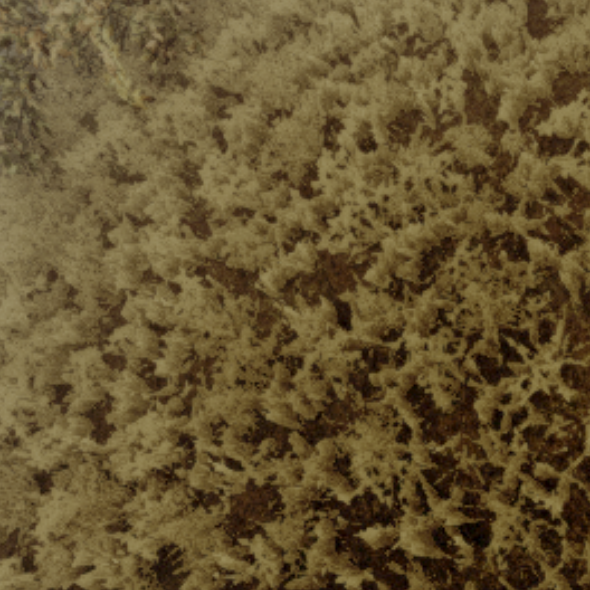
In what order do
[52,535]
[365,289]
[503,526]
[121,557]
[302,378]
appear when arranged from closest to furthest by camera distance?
[503,526] → [365,289] → [302,378] → [121,557] → [52,535]

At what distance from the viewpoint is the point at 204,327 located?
6.07 metres

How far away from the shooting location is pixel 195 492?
6.37 m

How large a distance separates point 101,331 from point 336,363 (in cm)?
281

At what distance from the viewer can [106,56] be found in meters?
6.74

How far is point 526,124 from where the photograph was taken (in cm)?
579

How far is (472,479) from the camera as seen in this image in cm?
525

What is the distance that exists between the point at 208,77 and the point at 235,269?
6.51ft

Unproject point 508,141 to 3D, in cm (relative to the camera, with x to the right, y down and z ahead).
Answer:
(177, -128, 564)

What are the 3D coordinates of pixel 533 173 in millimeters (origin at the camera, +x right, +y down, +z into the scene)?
(1840, -947, 5269)

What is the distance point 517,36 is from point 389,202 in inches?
74.5

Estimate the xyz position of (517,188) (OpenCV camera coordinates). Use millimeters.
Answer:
(1757, -846, 5408)

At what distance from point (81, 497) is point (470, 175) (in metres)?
4.10

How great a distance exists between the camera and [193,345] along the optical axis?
685 centimetres

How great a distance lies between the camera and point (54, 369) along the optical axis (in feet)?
24.2

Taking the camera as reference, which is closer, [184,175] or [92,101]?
[184,175]

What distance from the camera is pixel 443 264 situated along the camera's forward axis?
18.9ft

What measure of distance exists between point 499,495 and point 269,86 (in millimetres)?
4147

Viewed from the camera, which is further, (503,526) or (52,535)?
(52,535)

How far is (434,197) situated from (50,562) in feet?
14.3

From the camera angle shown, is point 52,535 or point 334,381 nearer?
point 334,381

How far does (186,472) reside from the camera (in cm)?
632

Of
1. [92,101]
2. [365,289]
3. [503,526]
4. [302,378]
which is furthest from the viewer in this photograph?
[92,101]
